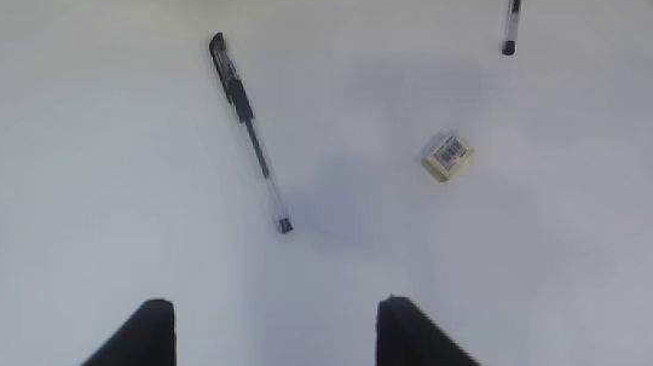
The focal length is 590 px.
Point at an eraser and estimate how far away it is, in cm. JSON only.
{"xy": [448, 155], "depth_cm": 42.5}
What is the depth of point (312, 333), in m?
0.389
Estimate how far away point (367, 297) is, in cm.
40.1
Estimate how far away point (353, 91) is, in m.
0.440
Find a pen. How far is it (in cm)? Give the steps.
Position in the image: (248, 126)
Edge pixels: (212, 36), (290, 231)
Size in pixels = sqrt((290 - 212)**2 + (231 - 36)**2) = 210 px
True size ~ 15.1 cm
Depth = focal length * true size / size in pixels = 590 * 15.1 / 210 = 42.4 cm
